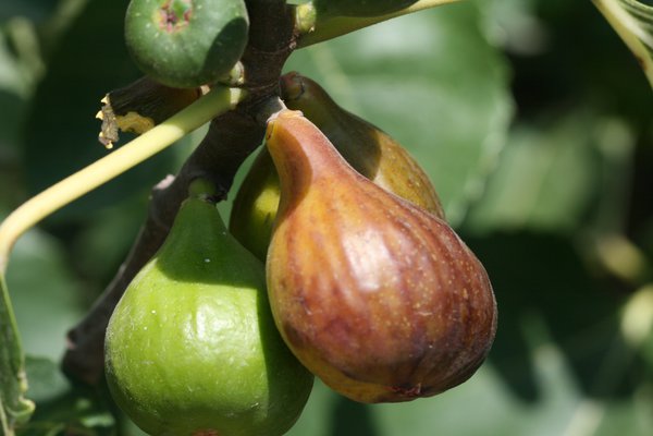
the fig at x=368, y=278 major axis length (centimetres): 6.8
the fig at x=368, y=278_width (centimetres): 4.2
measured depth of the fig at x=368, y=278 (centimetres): 38.0
